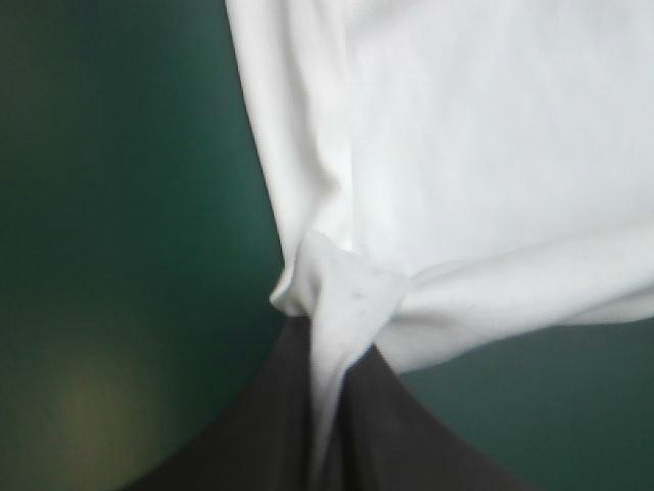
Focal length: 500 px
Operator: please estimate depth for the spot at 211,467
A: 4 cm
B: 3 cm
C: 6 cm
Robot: C
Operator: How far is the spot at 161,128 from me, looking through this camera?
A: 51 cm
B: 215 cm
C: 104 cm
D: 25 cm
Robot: D
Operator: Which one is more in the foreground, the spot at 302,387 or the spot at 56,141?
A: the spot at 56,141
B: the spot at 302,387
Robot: B
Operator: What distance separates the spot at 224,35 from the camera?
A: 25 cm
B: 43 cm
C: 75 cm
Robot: A
